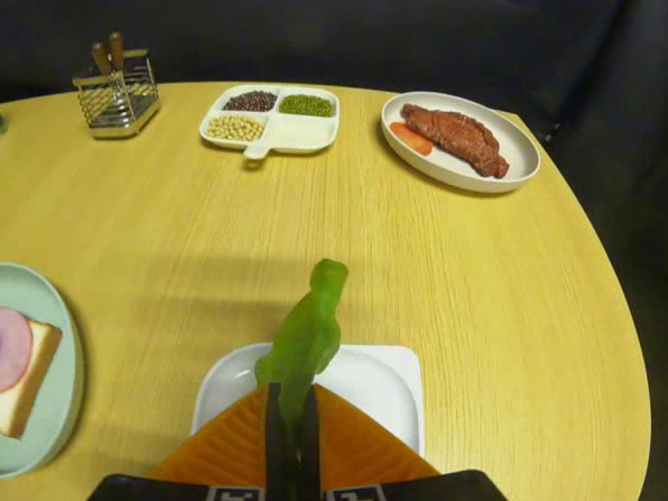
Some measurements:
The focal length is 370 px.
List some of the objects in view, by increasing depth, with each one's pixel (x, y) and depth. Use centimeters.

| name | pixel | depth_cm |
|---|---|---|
| white divided plate | [384, 382] | 21.7 |
| white divided plate | [521, 152] | 38.8 |
| brown cooked steak | [462, 136] | 39.1 |
| metal wire basket | [119, 103] | 39.3 |
| white divided plate | [283, 132] | 40.5 |

